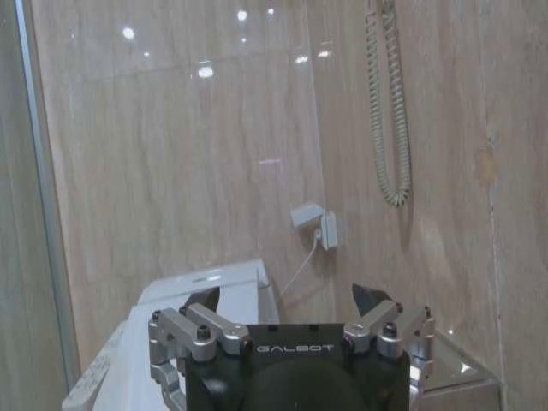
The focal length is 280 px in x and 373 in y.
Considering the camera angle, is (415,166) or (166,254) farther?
(166,254)

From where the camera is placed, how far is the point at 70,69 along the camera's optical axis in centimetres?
107.5

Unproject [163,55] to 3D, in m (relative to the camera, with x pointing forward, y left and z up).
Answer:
(1.086, 0.440, 0.452)

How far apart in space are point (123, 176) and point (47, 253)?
0.34 metres

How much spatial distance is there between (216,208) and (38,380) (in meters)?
0.77

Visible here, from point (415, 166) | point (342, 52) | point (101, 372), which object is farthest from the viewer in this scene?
point (342, 52)

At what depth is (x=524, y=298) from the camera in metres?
0.30

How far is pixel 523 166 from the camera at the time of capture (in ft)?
0.94

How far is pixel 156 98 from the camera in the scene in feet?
3.56

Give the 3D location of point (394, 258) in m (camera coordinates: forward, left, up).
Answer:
(0.625, -0.266, -0.083)

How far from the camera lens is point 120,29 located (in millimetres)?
1079

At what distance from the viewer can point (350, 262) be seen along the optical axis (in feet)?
3.22

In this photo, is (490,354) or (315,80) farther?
(315,80)

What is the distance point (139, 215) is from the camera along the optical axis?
108.2cm

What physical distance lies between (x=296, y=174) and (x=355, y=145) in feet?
0.97

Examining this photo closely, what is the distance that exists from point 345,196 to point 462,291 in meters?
0.60

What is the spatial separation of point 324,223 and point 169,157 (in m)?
0.63

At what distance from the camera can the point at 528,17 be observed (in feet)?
0.89

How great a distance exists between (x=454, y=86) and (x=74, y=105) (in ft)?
4.12

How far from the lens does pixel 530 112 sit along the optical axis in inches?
10.89

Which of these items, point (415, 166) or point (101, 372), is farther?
point (101, 372)

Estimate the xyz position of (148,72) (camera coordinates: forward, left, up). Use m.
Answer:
(1.085, 0.500, 0.401)

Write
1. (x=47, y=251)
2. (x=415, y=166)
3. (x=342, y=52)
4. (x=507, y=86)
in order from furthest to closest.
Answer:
(x=47, y=251), (x=342, y=52), (x=415, y=166), (x=507, y=86)
